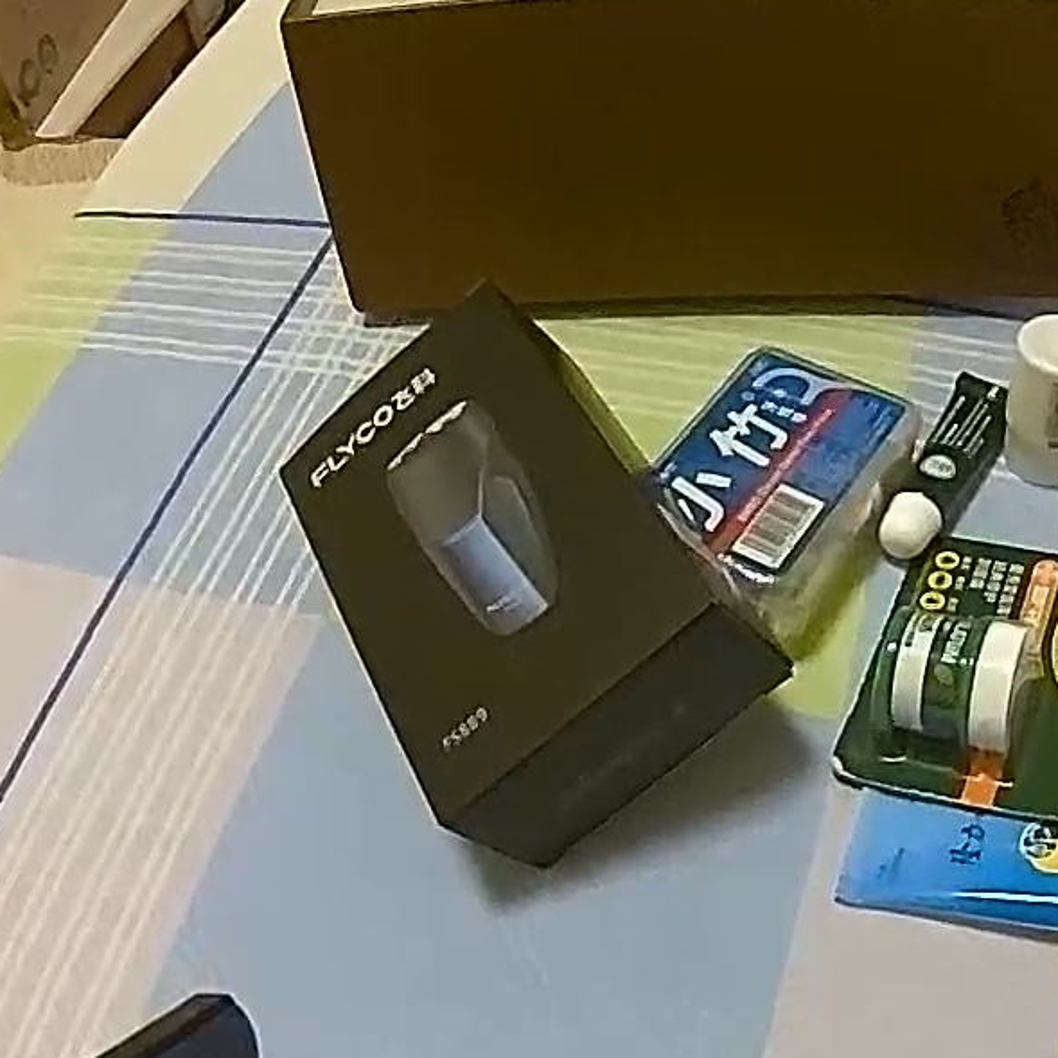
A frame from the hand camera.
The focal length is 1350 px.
width across the shaver box seen at (546, 638) (centimeters) = 7.9
distance camera to the cloth seen at (69, 760) (centimeters) = 34.2
